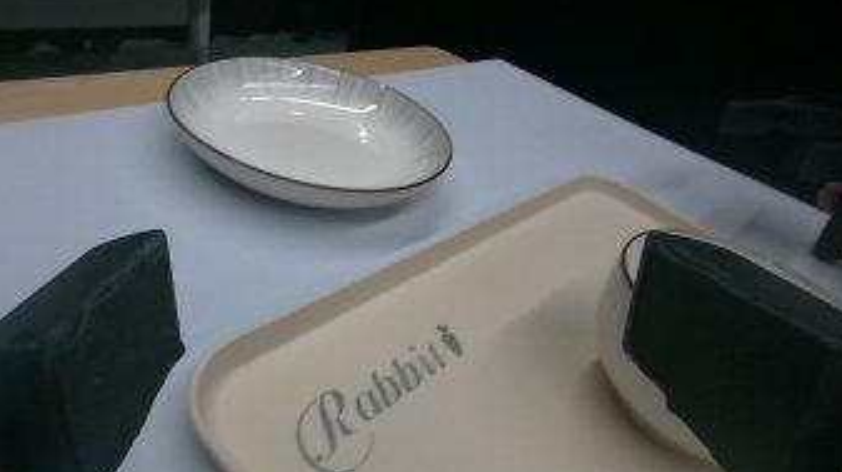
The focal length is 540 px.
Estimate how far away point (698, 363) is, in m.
0.08
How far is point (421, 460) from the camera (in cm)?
20.3
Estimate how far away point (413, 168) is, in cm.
36.5
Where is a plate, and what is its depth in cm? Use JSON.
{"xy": [303, 128], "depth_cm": 38.8}
